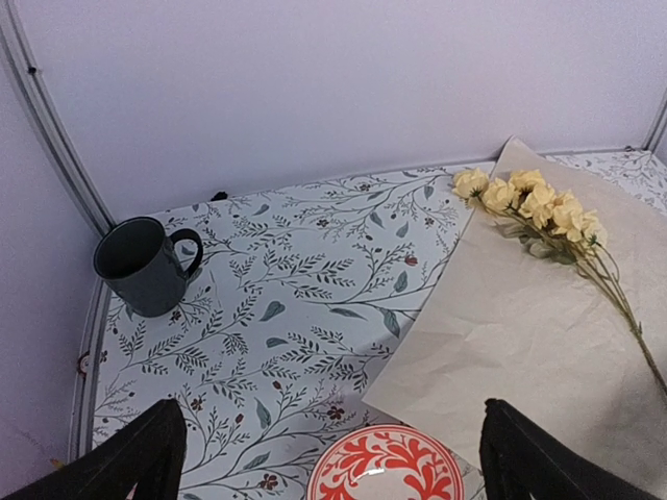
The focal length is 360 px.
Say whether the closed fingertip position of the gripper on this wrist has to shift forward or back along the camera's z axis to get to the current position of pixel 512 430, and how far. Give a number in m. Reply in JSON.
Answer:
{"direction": "back", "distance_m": 0.020}

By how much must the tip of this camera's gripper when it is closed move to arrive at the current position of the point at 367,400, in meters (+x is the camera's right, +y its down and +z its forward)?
(0.028, 0.067, 0.160)

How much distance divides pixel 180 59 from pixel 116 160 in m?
0.182

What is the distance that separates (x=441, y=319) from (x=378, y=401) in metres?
0.139

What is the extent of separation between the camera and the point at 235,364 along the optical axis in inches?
13.49

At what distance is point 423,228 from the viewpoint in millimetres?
454

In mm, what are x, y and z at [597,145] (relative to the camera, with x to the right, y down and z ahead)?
(572, -214, 592)

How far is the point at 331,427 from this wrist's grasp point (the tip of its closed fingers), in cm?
23.3

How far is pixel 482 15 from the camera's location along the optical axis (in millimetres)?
389

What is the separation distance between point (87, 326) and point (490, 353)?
1.715 feet

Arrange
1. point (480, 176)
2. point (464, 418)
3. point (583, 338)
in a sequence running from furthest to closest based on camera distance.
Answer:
point (480, 176), point (583, 338), point (464, 418)

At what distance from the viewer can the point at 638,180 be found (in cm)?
51.5

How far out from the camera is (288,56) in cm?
40.0

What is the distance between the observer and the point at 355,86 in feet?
1.469

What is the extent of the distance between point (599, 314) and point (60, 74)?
0.743m

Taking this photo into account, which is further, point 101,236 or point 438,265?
point 101,236

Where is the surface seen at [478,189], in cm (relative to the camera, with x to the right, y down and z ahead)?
(20.8, -7.9, 46.5)

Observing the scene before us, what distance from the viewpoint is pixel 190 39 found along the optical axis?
35.5 cm

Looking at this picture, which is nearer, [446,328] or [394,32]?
[446,328]

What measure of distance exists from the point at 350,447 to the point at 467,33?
0.510 metres

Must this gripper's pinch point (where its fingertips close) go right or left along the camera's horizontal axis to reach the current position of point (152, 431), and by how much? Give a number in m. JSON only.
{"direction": "left", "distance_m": 0.046}

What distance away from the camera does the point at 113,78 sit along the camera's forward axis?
0.360 m

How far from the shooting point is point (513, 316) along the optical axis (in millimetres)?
355

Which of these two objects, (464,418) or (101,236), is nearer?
(464,418)

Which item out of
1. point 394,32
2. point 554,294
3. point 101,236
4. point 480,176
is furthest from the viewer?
point 101,236

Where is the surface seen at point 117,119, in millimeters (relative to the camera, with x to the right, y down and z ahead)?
(-289, -171, 402)

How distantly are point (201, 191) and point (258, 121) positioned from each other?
14.7 centimetres
